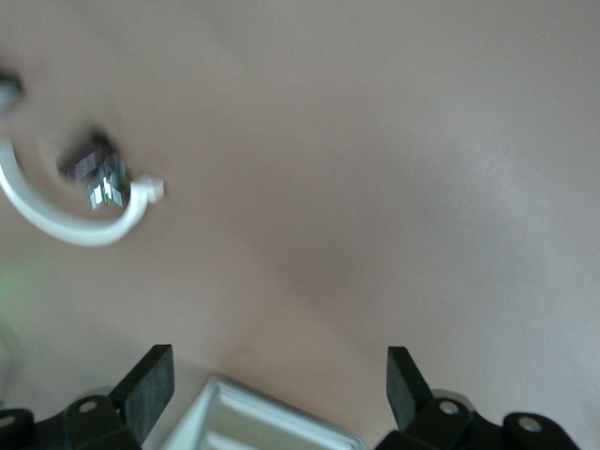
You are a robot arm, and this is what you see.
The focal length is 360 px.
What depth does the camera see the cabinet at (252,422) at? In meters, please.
approximately 0.586 m
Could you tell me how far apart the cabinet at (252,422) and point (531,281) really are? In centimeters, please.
approximately 46.1 cm
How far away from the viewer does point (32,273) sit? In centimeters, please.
approximately 49.6 cm
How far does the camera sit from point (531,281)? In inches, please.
approximately 16.7 in
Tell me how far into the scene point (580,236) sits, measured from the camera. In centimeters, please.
approximately 39.0 cm
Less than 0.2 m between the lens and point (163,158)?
no
